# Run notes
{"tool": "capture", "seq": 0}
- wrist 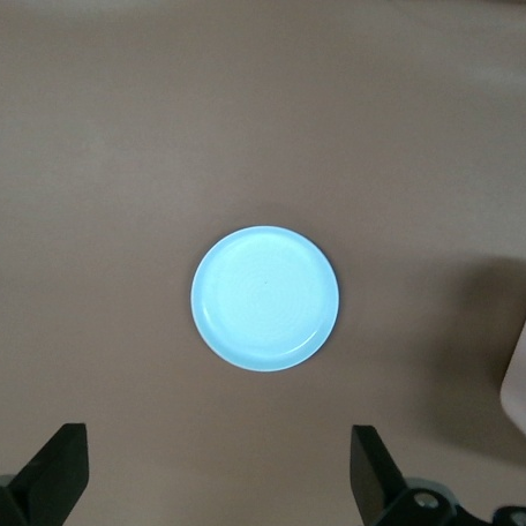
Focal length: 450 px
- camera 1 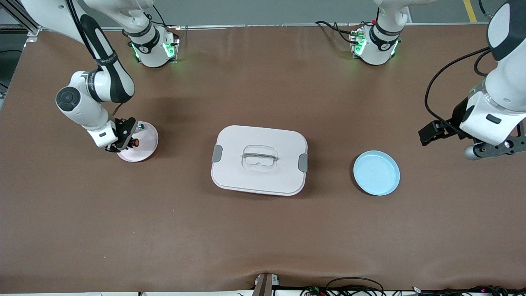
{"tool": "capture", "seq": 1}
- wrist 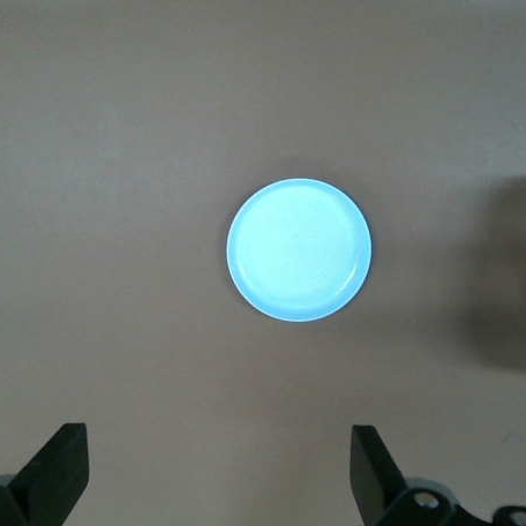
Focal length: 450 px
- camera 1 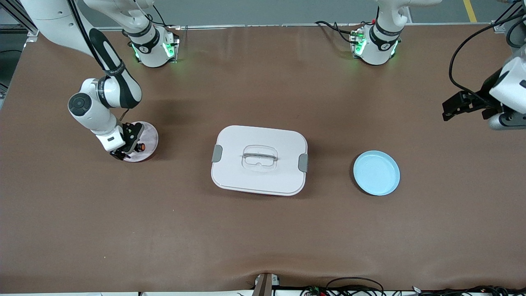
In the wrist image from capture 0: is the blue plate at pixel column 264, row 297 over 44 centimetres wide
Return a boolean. False
